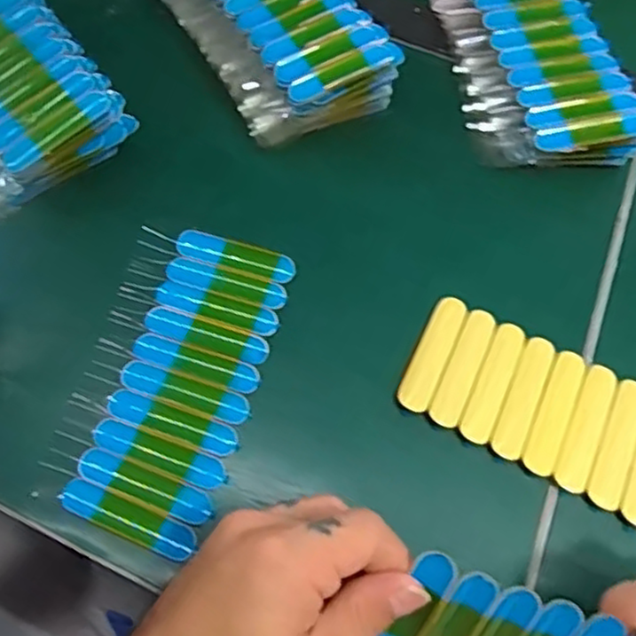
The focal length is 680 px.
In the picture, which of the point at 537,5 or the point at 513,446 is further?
the point at 537,5

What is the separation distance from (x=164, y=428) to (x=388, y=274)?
0.139m

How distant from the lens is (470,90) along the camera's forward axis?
408mm

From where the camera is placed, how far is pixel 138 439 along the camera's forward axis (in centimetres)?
31.1

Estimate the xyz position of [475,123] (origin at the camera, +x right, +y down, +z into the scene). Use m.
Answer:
(0.092, -0.114, 0.403)

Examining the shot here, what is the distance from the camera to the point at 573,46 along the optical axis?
40.8cm

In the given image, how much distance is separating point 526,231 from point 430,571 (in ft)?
0.661

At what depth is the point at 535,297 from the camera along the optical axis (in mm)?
365

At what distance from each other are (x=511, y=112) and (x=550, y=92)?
24 millimetres

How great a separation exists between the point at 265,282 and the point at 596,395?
0.554ft

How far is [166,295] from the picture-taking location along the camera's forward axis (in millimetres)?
344

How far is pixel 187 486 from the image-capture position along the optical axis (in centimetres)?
30.8

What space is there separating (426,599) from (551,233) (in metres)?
0.215

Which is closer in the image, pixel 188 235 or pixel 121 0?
pixel 188 235

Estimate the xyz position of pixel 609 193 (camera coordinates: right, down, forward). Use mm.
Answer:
(164, -71, 398)

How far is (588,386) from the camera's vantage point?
0.345 meters

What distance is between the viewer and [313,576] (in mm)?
237

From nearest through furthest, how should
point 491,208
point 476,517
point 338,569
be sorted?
point 338,569, point 476,517, point 491,208

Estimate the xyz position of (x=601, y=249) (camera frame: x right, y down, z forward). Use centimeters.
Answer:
(15.2, -3.8, 38.2)

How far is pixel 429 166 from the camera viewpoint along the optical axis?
1.301 feet

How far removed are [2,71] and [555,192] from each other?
31.6 centimetres

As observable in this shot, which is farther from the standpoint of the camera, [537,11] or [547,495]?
[537,11]

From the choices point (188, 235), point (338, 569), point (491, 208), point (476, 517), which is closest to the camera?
point (338, 569)
